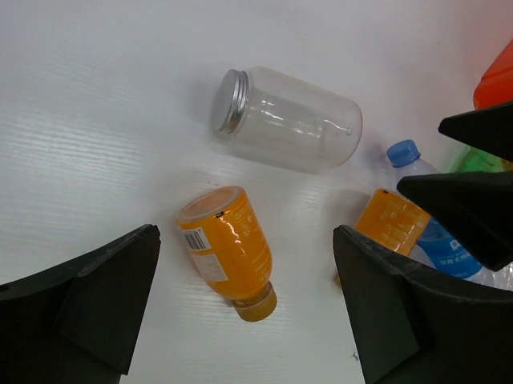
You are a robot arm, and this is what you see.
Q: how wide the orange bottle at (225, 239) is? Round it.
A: 2 in
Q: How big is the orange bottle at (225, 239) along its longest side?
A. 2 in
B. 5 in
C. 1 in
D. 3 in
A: B
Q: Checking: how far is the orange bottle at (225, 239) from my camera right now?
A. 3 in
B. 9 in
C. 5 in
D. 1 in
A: B
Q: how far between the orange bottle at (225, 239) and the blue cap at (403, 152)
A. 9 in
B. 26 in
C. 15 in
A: A
